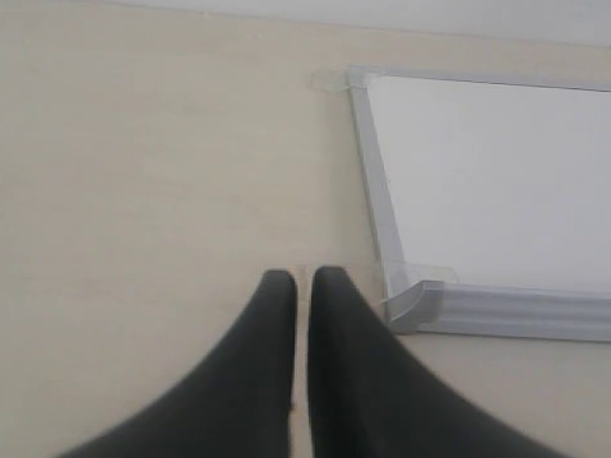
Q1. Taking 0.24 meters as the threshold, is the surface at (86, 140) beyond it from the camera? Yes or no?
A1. yes

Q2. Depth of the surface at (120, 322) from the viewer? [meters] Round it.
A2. 0.33 meters

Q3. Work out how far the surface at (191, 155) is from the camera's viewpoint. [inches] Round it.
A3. 18 inches

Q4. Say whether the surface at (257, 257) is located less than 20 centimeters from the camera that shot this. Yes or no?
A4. no

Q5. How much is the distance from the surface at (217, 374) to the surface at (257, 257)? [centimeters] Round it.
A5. 30 centimeters

